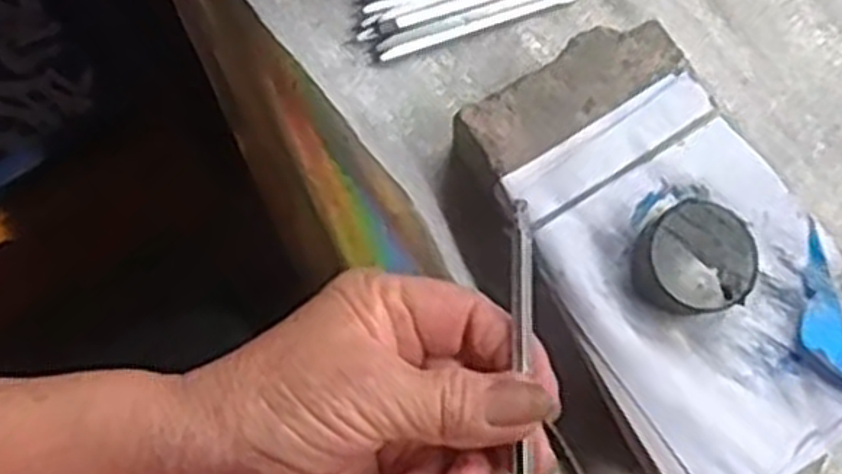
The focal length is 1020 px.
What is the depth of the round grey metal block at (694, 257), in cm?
35.9
